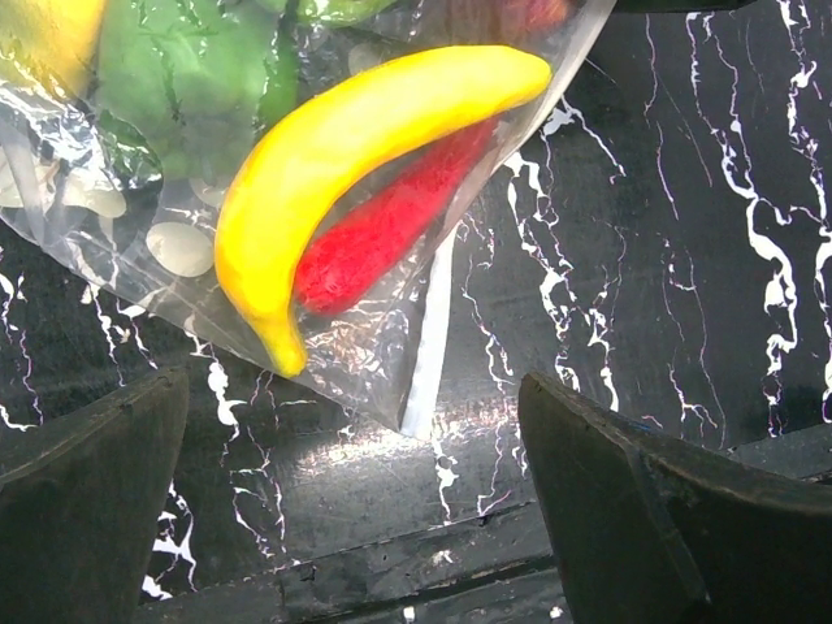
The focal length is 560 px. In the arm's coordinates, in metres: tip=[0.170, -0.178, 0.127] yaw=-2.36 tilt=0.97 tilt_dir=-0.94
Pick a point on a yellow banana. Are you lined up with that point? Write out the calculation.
Yellow banana: at (351, 143)
Going straight down, the gripper lands at: (303, 374)
Offset right in the picture ≈ 0.009 m
Offset up in the picture ≈ 0.081 m
Picture right, in the arm's axes = (cos(yaw), sin(yaw)) = (cos(-2.36), sin(-2.36)) = (-0.710, -0.704)
Picture up, in the arm's axes = (-sin(yaw), cos(yaw)) = (0.704, -0.710)
Move = offset right × picture right + offset up × picture up = 0.009 × (-0.710, -0.704) + 0.081 × (0.704, -0.710) = (0.051, -0.064) m
Goal = tip + move = (0.170, -0.178) + (0.051, -0.064) = (0.221, -0.242) m
Length of the move = √(0.051² + (-0.064)²) = 0.082 m
Lined up (within 0.02 m)? 0.082 ≥ 0.02, so no
